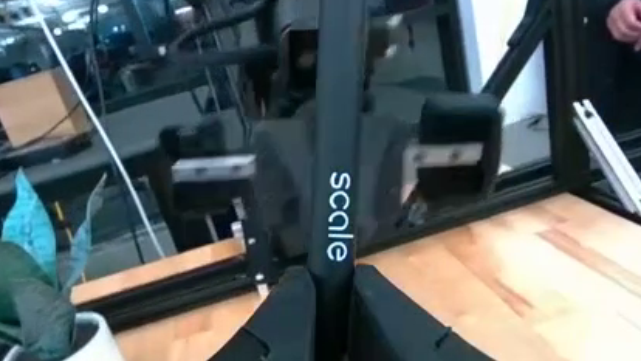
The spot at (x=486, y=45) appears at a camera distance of 3396 mm.
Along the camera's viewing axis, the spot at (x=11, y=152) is 985 mm out.
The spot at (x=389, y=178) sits 259 mm from the camera.
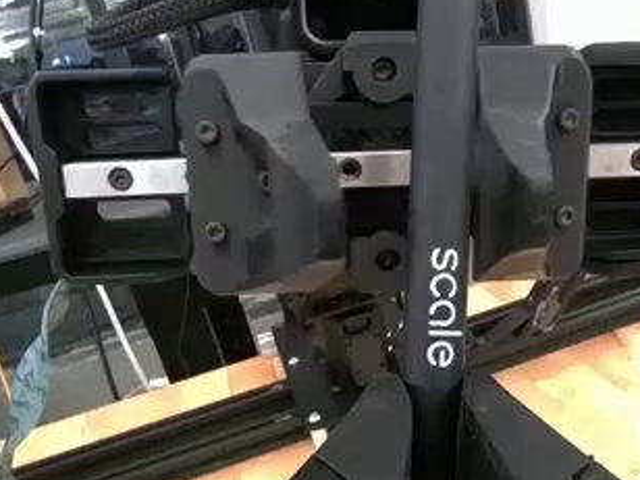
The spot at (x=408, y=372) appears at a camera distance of 99 mm.
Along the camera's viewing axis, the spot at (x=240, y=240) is 167 mm out.
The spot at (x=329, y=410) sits 509 mm from the camera.
